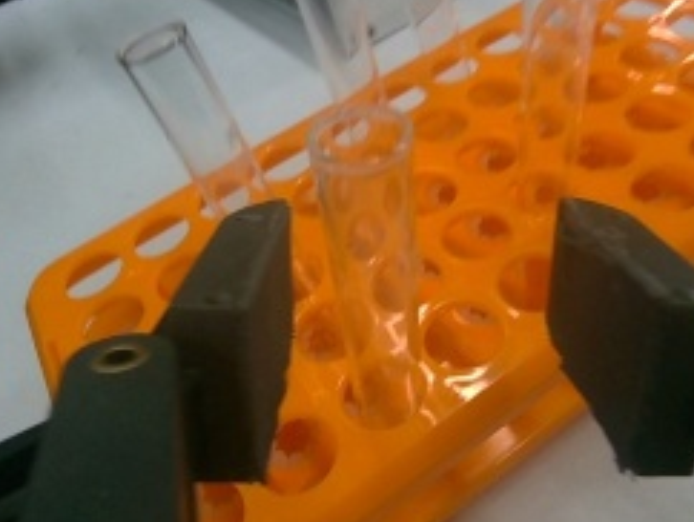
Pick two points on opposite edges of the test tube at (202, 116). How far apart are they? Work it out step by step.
Real size ≈ 1.4 cm
Opposite edges: (166, 136), (224, 105)
Size in pixels = √((224 − 166)² + (136 − 105)²) = 66 px
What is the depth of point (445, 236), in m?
0.166
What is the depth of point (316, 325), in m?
0.156
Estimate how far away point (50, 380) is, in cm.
16.0
